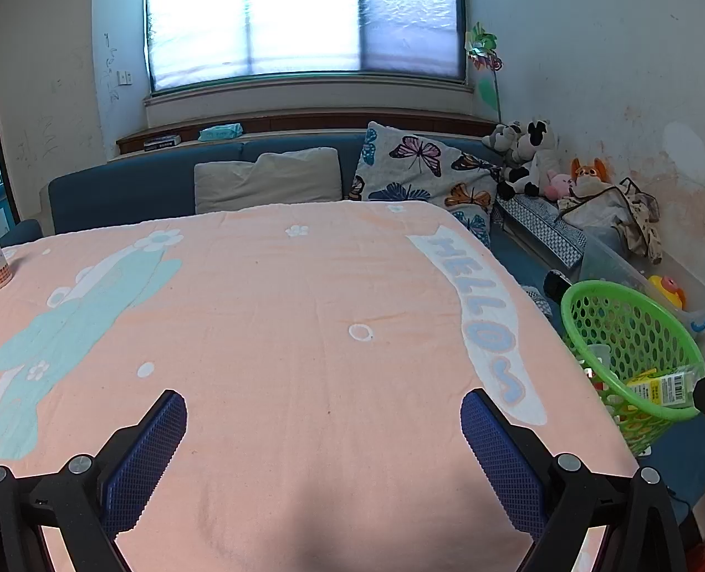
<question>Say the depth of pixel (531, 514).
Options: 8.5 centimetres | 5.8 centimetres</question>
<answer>5.8 centimetres</answer>
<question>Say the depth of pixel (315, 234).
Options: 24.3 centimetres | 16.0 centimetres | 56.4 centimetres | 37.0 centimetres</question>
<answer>56.4 centimetres</answer>
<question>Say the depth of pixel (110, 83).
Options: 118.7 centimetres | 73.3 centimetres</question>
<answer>118.7 centimetres</answer>
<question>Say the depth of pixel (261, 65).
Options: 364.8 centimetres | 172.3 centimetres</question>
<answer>172.3 centimetres</answer>
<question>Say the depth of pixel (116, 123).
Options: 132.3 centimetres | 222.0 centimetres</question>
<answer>132.3 centimetres</answer>
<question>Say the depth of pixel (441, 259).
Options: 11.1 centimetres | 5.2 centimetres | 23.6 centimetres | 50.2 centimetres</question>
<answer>50.2 centimetres</answer>
